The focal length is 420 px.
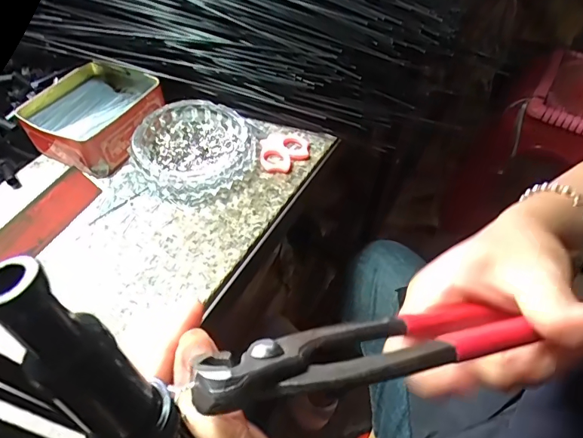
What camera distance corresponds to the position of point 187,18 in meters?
0.469

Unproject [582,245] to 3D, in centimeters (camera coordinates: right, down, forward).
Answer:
(17.9, 1.7, 25.6)

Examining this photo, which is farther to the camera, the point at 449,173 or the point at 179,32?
the point at 449,173

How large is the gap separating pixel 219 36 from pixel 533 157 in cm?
93.6

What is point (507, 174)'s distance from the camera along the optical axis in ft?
3.791

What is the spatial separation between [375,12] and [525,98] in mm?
665

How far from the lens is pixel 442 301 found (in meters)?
0.195

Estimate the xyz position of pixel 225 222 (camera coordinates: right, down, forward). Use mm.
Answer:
(-63, 4, 405)

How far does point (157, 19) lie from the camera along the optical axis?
0.469 metres

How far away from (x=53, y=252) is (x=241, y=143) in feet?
0.667

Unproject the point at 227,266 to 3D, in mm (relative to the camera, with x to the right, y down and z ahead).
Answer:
(-57, 42, 373)

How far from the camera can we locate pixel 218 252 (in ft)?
1.257

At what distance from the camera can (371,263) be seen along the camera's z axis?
0.560 meters

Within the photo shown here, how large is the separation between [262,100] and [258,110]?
0.015 metres

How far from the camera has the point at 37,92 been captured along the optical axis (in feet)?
1.499

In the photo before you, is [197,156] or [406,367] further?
[197,156]

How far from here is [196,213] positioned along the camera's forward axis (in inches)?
16.21

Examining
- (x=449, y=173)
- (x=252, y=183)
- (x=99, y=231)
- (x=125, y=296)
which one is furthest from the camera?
(x=449, y=173)

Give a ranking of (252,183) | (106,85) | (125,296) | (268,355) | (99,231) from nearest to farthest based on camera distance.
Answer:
1. (268,355)
2. (125,296)
3. (99,231)
4. (252,183)
5. (106,85)

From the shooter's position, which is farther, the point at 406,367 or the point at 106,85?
the point at 106,85

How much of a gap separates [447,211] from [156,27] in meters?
1.088

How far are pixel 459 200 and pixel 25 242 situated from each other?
3.875ft

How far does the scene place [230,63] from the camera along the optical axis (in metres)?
0.467
